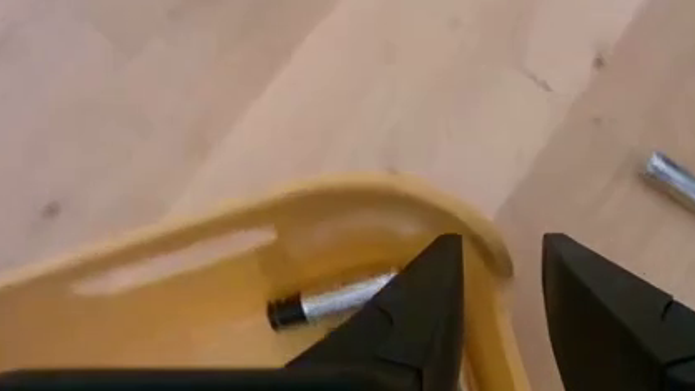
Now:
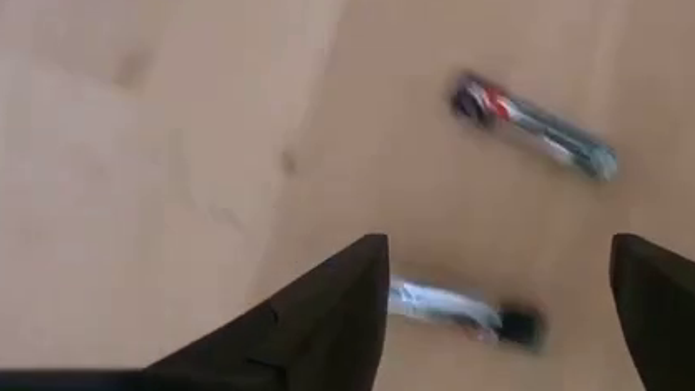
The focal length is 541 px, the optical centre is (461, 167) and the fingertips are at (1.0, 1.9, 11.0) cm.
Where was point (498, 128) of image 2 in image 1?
out of view
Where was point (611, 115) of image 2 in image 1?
out of view
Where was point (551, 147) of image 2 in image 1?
out of view
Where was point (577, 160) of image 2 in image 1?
out of view
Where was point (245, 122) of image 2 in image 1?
[576, 24]
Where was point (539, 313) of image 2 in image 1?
out of view
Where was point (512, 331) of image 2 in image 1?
out of view
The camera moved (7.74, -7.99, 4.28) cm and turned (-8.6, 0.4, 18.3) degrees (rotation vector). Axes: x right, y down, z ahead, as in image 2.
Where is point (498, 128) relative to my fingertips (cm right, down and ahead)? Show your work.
In image 1: out of view, so can't triangulate
Depth by eye ≈ 14.4 cm
Right of the camera = (x − centre x) × depth ÷ focal length = (498 − 461) × 14.4 ÷ 541 = 1.0 cm
Down from the camera = (y − centre y) × depth ÷ focal length = (128 − 167) × 14.4 ÷ 541 = -1.0 cm
From the fingertips = (right, down, depth) − fingertips = (1.0, -1.0, 14.4) − (1.0, 1.9, 11.0) = (0.0, -2.9, 3.4) cm
Between the fingers? no
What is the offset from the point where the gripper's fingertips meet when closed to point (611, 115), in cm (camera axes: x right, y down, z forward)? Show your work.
In image 1: out of view, so can't triangulate
Depth by eye ≈ 14.3 cm
Right of the camera = (x − centre x) × depth ÷ focal length = (611 − 461) × 14.3 ÷ 541 = 4.0 cm
Down from the camera = (y − centre y) × depth ÷ focal length = (115 − 167) × 14.3 ÷ 541 = -1.4 cm
From the fingertips = (right, down, depth) − fingertips = (4.0, -1.4, 14.3) − (1.0, 1.9, 11.0) = (3.0, -3.3, 3.3) cm
Between the fingers? no
